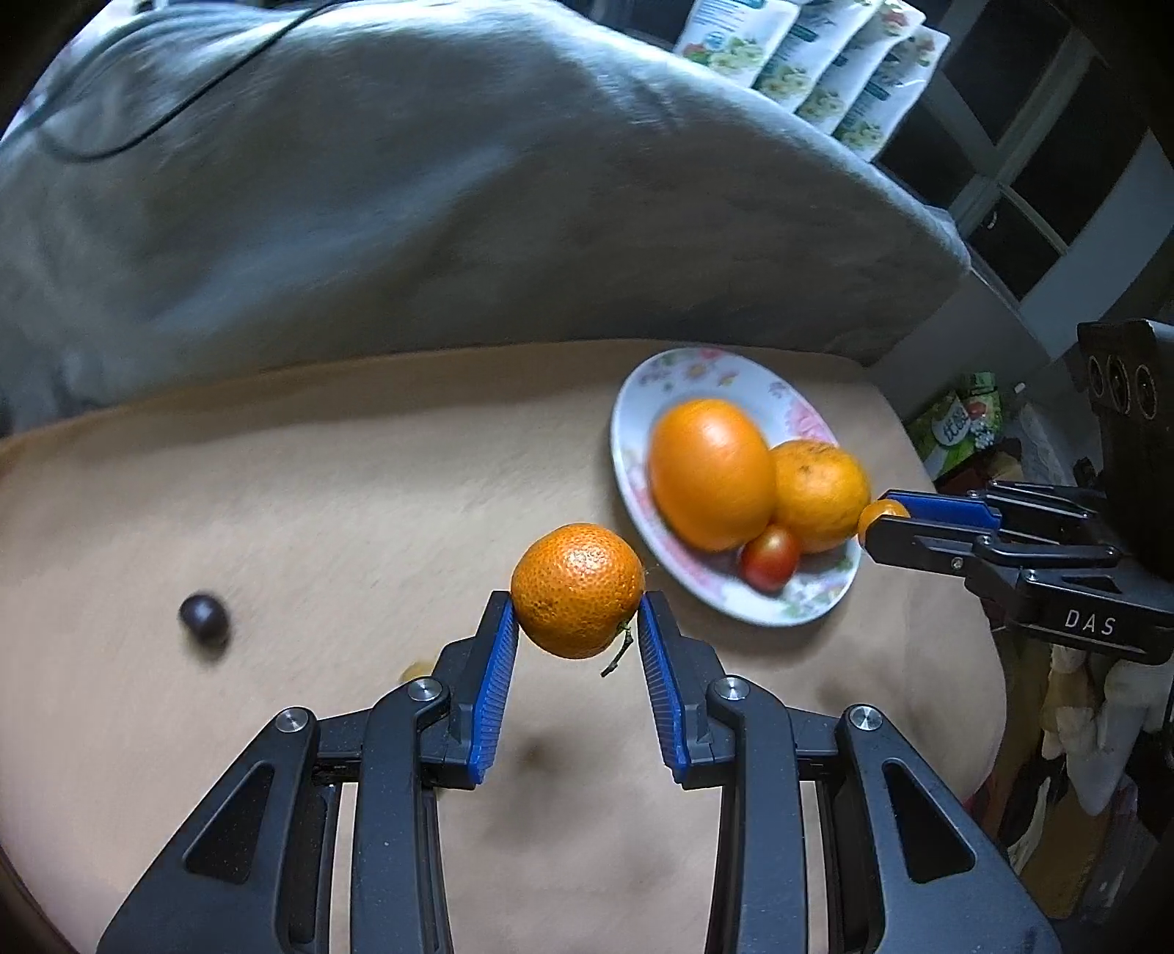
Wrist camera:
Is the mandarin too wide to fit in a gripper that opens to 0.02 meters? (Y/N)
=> Y
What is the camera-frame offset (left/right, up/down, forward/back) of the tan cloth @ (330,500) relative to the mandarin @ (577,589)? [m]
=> left 0.108 meters / up 0.019 meters / forward 0.070 meters
